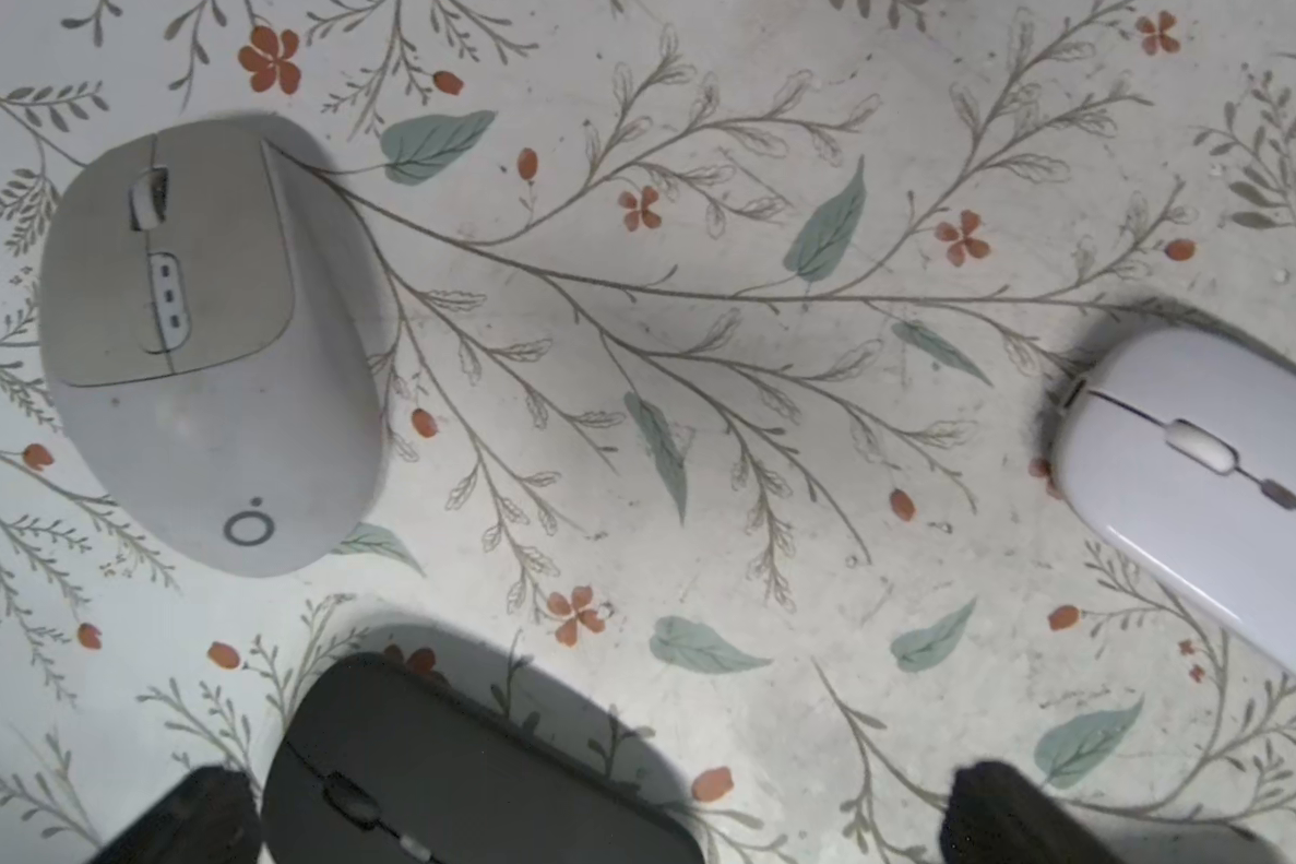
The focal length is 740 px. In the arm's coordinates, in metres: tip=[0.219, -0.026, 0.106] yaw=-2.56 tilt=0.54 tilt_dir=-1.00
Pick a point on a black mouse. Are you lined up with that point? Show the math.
Black mouse: at (484, 853)
Where the gripper would land: (591, 615)
Error right in the picture ≈ -0.026 m
Error up in the picture ≈ -0.046 m
Picture right, in the arm's axes = (cos(yaw), sin(yaw)) = (cos(-2.56), sin(-2.56)) = (-0.836, -0.549)
Picture up, in the arm's axes = (-sin(yaw), cos(yaw)) = (0.549, -0.836)
Move = error right × picture right + error up × picture up = -0.026 × (-0.836, -0.549) + (-0.046) × (0.549, -0.836) = (-0.004, 0.053) m
Target = tip + move = (0.219, -0.026) + (-0.004, 0.053) = (0.215, 0.027) m
Distance to move = √((-0.004)² + 0.053²) = 0.053 m
Lined up (within 0.02 m)? 0.053 ≥ 0.02, so no
